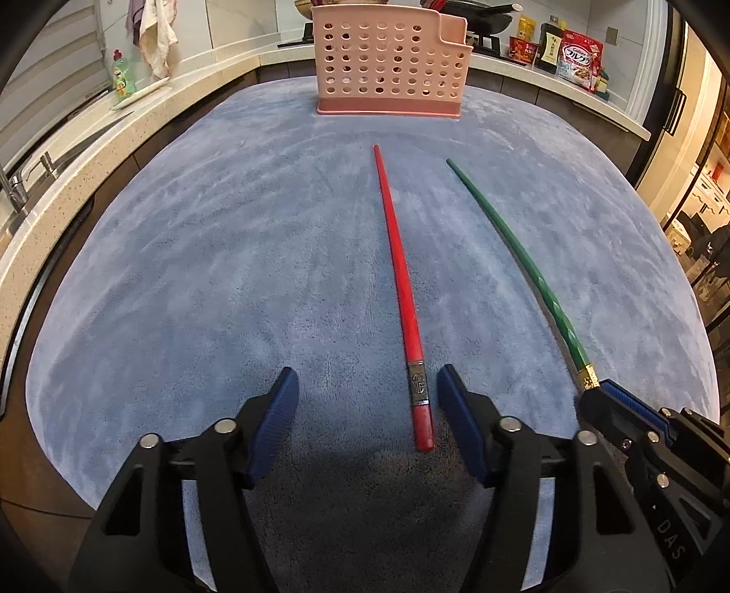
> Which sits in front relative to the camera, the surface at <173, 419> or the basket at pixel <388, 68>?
the surface at <173, 419>
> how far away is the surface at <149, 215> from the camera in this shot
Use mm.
186 millimetres
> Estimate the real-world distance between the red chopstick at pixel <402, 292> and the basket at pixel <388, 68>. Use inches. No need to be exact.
11 inches
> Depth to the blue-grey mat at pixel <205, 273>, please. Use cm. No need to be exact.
15 centimetres
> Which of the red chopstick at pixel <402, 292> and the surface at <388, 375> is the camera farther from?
the red chopstick at pixel <402, 292>
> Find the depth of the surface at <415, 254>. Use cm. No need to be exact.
16 centimetres
